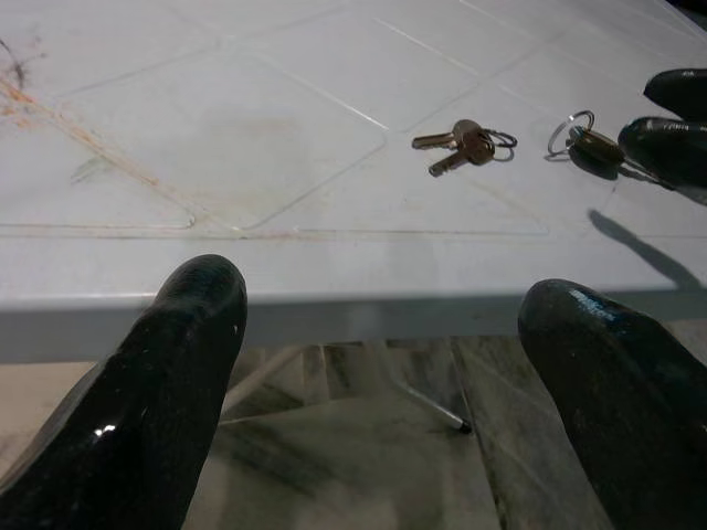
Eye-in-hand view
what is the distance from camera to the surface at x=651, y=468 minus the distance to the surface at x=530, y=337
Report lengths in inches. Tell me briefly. Just about -1.5 in.
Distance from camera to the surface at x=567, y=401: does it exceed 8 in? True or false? False
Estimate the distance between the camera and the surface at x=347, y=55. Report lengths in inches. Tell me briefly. Looks like 11.8 in.
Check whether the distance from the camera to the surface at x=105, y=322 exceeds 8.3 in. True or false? False
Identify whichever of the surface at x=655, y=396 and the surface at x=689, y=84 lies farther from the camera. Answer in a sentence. The surface at x=689, y=84 is further away.
